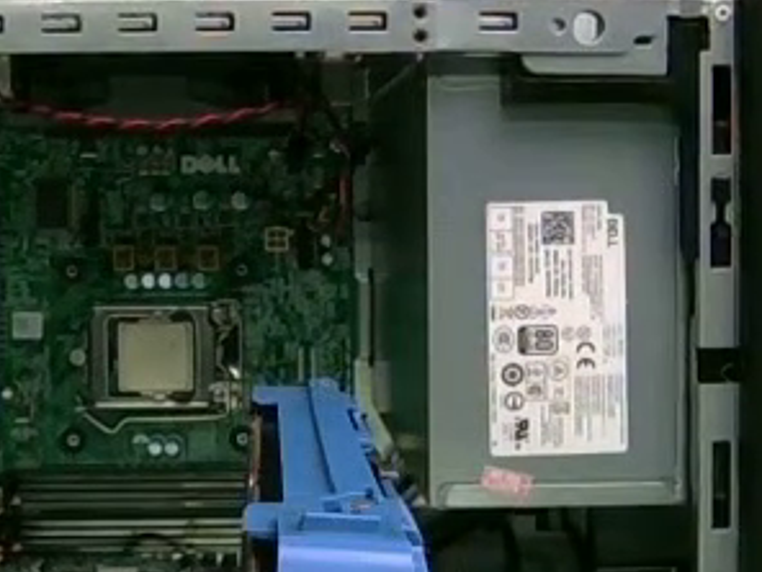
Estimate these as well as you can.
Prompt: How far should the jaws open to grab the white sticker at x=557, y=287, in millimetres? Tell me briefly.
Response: From the image, the width of the white sticker at x=557, y=287 is estimated at 42 millimetres.

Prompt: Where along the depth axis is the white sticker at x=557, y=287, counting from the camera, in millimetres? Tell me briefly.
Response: Along the camera's viewing axis, the white sticker at x=557, y=287 is 310 millimetres out.

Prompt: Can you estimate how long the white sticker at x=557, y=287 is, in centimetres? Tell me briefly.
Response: The length of the white sticker at x=557, y=287 is about 8 centimetres.

